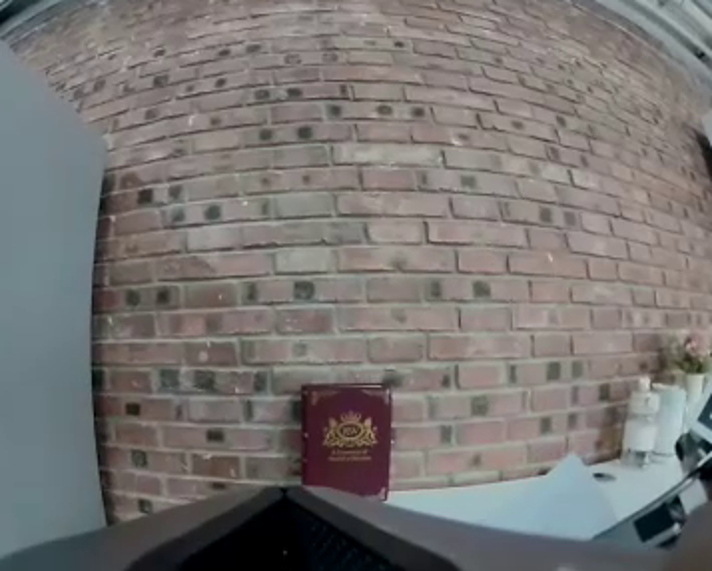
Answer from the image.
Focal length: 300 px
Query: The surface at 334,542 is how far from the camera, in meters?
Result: Depth: 0.067 m.
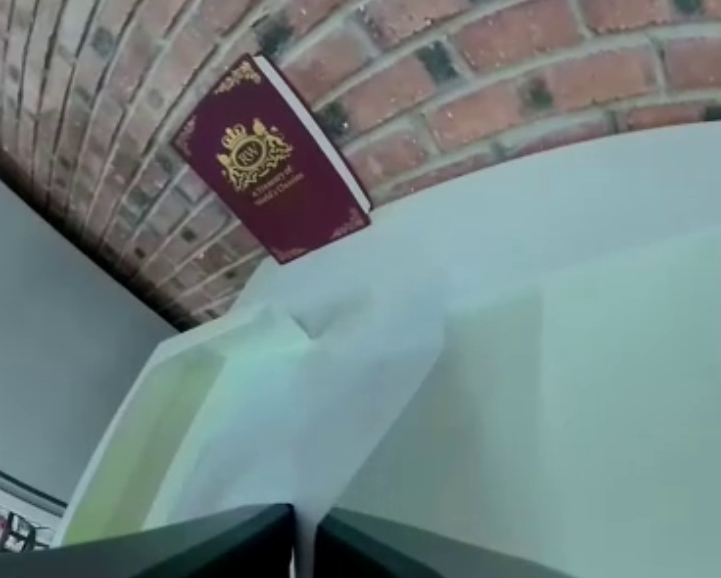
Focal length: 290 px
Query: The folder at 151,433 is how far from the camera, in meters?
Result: Depth: 0.234 m.
